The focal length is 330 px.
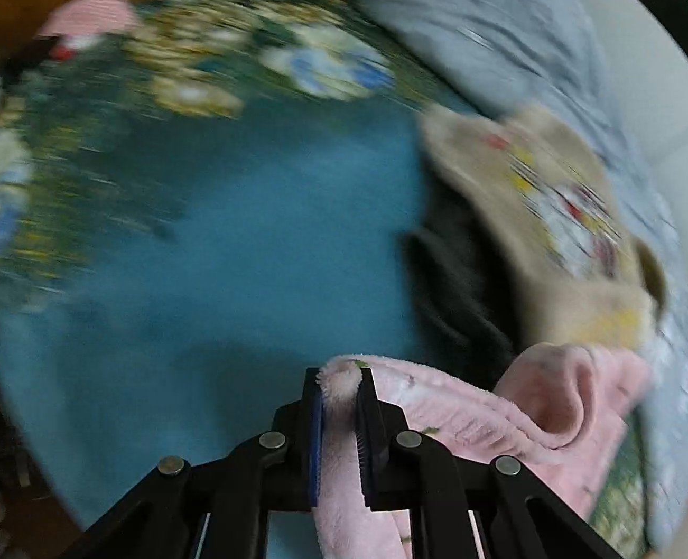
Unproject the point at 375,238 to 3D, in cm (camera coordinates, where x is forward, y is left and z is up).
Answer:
(35.2, -3.4, 4.5)

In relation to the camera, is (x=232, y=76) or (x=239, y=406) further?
(x=232, y=76)

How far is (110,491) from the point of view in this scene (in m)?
0.195

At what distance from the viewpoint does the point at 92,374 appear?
0.731ft

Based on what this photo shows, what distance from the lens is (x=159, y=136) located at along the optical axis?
30.8cm

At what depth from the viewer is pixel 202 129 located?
32.8cm

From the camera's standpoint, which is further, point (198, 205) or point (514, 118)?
point (514, 118)

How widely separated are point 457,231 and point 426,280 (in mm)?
67

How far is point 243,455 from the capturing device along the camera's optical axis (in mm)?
67

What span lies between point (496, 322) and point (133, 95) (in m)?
0.511

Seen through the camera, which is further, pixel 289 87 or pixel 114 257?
pixel 289 87

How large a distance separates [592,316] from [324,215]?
311 mm

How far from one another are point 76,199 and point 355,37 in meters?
0.510

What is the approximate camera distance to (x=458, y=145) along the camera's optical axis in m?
0.377

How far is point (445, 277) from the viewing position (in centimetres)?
32.0

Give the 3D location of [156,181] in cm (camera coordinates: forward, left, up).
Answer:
(29.3, 19.9, 10.6)

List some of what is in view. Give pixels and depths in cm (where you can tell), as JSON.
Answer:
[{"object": "pink garment", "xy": [473, 422]}, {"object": "dark garment", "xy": [452, 290], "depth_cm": 31.4}, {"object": "grey-blue daisy quilt", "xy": [484, 21]}]

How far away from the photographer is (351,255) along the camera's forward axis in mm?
337
